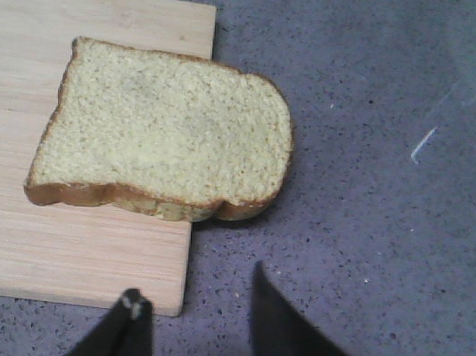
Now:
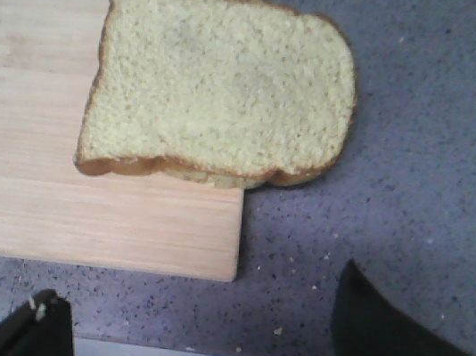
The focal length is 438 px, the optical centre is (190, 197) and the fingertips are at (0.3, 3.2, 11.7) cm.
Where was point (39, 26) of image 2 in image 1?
[3, 71]
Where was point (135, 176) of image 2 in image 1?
[84, 207]
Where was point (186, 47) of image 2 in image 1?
[141, 93]
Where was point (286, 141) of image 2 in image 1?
[231, 177]
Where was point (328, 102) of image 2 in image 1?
[268, 146]
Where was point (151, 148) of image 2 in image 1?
[103, 176]
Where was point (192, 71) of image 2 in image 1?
[146, 113]
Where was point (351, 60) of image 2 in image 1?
[288, 113]
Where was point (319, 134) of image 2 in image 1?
[261, 172]
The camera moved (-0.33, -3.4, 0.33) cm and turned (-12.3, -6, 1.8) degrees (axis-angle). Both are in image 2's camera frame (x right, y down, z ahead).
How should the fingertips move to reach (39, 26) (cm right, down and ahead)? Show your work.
In image 1: (3, 71)
Lens distortion: small
Without the rotation = (3, 71) rotated by (12.3, 6, -1.8) degrees = (36, -26)
Shift in y = -26 - 26 = -52 px
Pixels from centre = -26 - 197 = -223 px
Depth = (focal length * move down - pixels from centre * move ahead) / shift = (438 * (-3.4) - (-223) * 0.33) / (-52) = (-1489.2 - (-73.59)) / (-52) = -1415.61 / (-52) = 27.2 cm
Right of the camera = (x - centre x) * depth / focal length = (39 - 190) * 27.2 / 438 = -9.4 cm
Down from the camera = (y - centre y) * depth / focal length = (26 - 197) * 27.2 / 438 = -10.6 cm
Offset = (right, down, depth) - fingertips = (-9.4, -10.6, 27.2) - (0.3, 3.2, 11.7) = (-9.7, -13.8, 15.5) cm
Between the fingers? no
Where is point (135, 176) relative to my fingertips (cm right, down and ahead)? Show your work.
In image 1: (84, 207)
Lens distortion: small
Without the rotation = (84, 207) rotated by (12.3, 6, -1.8) degrees = (129, 115)
Shift in y = 115 - 176 = -61 px
Pixels from centre = 115 - 197 = -82 px
Depth = (focal length * move down - pixels from centre * move ahead) / shift = (438 * (-3.4) - (-82) * 0.33) / (-61) = (-1489.2 - (-27.06)) / (-61) = -1462.14 / (-61) = 24.0 cm
Right of the camera = (x - centre x) * depth / focal length = (135 - 190) * 24.0 / 438 = -3.0 cm
Down from the camera = (y - centre y) * depth / focal length = (176 - 197) * 24.0 / 438 = -1.2 cm
Offset = (right, down, depth) - fingertips = (-3.0, -1.2, 24.0) - (0.3, 3.2, 11.7) = (-3.3, -4.4, 12.3) cm
Between the fingers? no
